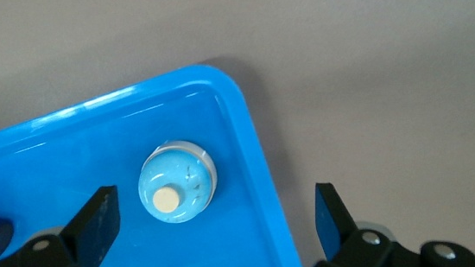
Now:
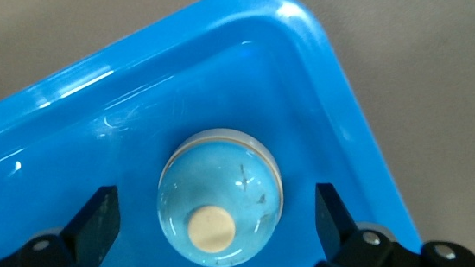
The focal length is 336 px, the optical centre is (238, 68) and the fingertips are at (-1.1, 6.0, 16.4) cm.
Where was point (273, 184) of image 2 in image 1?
[207, 179]
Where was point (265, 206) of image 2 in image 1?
[199, 191]
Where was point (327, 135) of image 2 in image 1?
[242, 156]
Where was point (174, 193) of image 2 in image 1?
[148, 177]
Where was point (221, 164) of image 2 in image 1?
[176, 164]
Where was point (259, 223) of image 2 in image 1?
[195, 199]
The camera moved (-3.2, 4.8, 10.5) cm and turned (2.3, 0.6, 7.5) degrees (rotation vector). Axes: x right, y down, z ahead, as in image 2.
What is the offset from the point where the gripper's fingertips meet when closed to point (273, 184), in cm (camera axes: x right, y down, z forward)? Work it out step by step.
Same point in image 1: (207, 179)
Lens distortion: small
With the camera's turn undone = (207, 179) rotated by (-2.3, -0.6, -7.5) degrees = (219, 198)
Shift in x = 219 − 273 = -54 px
Pixels from centre = 219 − 238 = -19 px
Depth = (focal length × move right − pixels from centre × move ahead) ÷ shift = (336 × (-3.2) − (-19) × 10.5) ÷ (-54) = (-1075.2 − (-199.5)) ÷ (-54) = -875.7 ÷ (-54) = 16.2 cm
Right of the camera = (x − centre x) × depth ÷ focal length = (273 − 238) × 16.2 ÷ 336 = 1.7 cm
Down from the camera = (y − centre y) × depth ÷ focal length = (184 − 68) × 16.2 ÷ 336 = 5.6 cm
From the fingertips = (right, down, depth) − fingertips = (1.7, 5.6, 16.2) − (-1.1, 6.0, 16.4) = (2.8, -0.4, -0.2) cm
Between the fingers? maybe
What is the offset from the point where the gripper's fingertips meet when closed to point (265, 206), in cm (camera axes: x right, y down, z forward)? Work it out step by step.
Same point in image 1: (199, 191)
Lens distortion: small
With the camera's turn undone = (199, 191) rotated by (-2.3, -0.6, -7.5) degrees = (212, 211)
Shift in x = 212 − 265 = -53 px
Pixels from centre = 212 − 238 = -26 px
Depth = (focal length × move right − pixels from centre × move ahead) ÷ shift = (336 × (-3.2) − (-26) × 10.5) ÷ (-53) = (-1075.2 − (-273)) ÷ (-53) = -802.2 ÷ (-53) = 15.1 cm
Right of the camera = (x − centre x) × depth ÷ focal length = (265 − 238) × 15.1 ÷ 336 = 1.2 cm
Down from the camera = (y − centre y) × depth ÷ focal length = (206 − 68) × 15.1 ÷ 336 = 6.2 cm
From the fingertips = (right, down, depth) − fingertips = (1.2, 6.2, 15.1) − (-1.1, 6.0, 16.4) = (2.3, 0.2, -1.3) cm
Between the fingers? maybe
